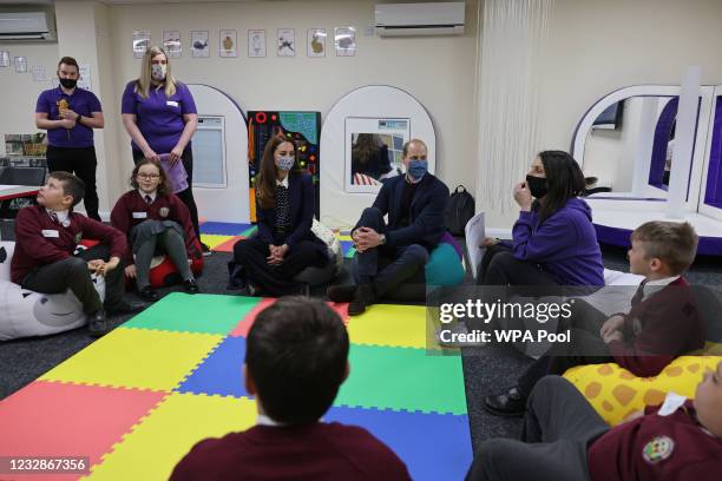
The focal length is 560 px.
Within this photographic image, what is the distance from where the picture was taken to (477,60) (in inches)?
219

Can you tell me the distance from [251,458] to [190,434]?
56.5 inches

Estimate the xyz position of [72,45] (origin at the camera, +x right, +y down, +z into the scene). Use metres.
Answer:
(-3.05, -2.06, 5.97)

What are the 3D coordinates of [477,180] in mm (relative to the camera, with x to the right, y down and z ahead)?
(1157, -593, 5621)

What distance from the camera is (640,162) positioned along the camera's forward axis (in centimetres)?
570

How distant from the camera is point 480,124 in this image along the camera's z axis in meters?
5.42

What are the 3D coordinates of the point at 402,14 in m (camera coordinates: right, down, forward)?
(0.41, -2.20, 5.50)

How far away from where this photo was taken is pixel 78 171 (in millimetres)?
4848

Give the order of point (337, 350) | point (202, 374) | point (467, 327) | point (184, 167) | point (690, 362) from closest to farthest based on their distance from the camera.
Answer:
point (337, 350)
point (690, 362)
point (202, 374)
point (467, 327)
point (184, 167)

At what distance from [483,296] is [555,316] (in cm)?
57

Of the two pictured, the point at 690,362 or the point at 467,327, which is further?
the point at 467,327

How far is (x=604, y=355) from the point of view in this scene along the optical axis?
7.23 feet

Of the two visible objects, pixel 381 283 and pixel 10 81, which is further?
pixel 10 81

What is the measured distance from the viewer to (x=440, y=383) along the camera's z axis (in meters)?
2.68

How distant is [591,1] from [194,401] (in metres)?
4.99

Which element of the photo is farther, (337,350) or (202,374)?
(202,374)

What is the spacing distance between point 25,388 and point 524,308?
2.46 m

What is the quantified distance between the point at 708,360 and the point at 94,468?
7.34 feet

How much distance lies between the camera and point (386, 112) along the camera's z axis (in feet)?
19.2

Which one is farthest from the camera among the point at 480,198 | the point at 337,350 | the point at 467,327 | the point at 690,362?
the point at 480,198

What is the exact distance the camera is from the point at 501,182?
217 inches

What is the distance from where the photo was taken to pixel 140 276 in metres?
3.88

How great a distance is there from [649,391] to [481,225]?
66.4 inches
